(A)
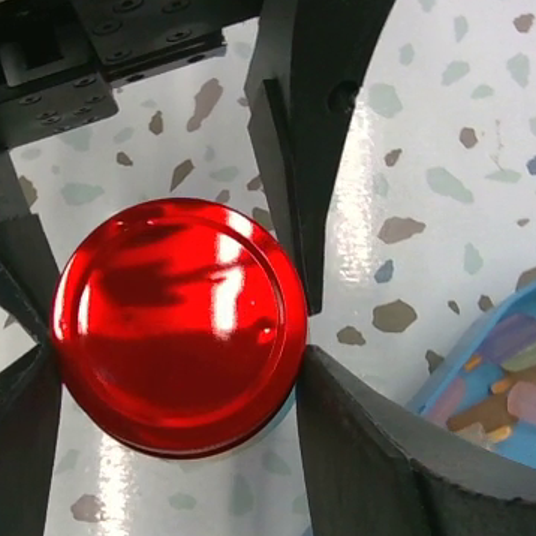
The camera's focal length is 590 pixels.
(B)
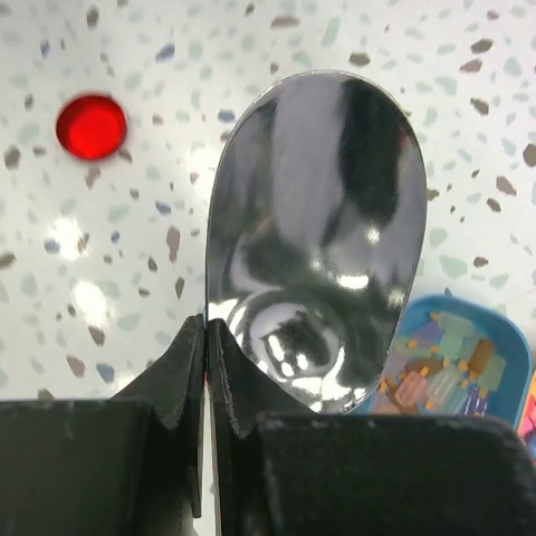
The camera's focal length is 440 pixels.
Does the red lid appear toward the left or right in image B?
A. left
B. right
A.
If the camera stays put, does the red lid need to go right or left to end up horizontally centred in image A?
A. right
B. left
A.
